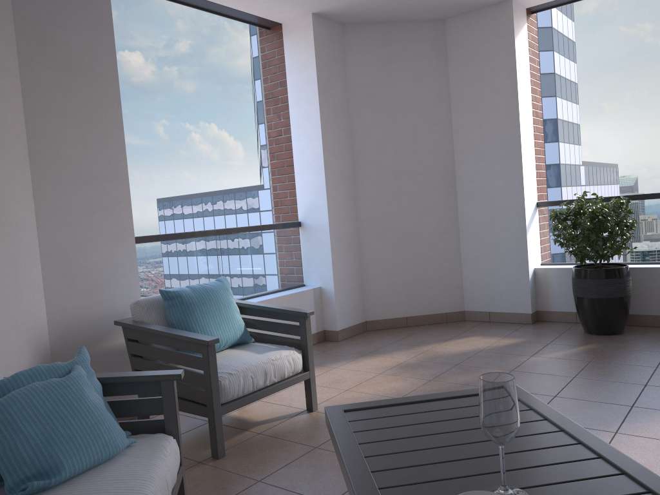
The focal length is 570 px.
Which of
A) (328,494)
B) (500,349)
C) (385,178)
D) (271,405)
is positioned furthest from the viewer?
(385,178)

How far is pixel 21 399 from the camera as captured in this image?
1759mm

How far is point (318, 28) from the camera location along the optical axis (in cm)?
504

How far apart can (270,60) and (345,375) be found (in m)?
3.00

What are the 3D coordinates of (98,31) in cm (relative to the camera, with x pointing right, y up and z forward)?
(-137, 128, 338)

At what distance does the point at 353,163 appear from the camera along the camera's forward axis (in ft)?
17.7

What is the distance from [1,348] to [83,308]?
726mm

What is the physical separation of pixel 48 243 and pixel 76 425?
1.63 m

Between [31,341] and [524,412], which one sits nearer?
[524,412]

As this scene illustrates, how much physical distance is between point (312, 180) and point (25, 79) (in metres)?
2.57

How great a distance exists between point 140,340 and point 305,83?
2.90 meters

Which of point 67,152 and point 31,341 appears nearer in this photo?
point 31,341

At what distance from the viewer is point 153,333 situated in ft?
9.82

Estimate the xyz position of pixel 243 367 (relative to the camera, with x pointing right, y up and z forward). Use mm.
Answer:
(-452, -624, 2982)

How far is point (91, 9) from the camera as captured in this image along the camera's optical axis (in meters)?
3.36

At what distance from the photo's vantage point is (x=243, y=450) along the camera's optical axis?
9.45 ft

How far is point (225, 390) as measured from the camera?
2850 millimetres

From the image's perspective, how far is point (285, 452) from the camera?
9.21 ft

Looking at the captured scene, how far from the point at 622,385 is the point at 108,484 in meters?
2.94

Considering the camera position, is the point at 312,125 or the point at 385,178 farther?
the point at 385,178

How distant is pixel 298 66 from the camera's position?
5106 mm

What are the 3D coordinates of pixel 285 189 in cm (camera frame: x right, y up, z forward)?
(-41, 55, 534)

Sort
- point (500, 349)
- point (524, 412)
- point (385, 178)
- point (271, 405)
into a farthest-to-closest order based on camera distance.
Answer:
point (385, 178)
point (500, 349)
point (271, 405)
point (524, 412)
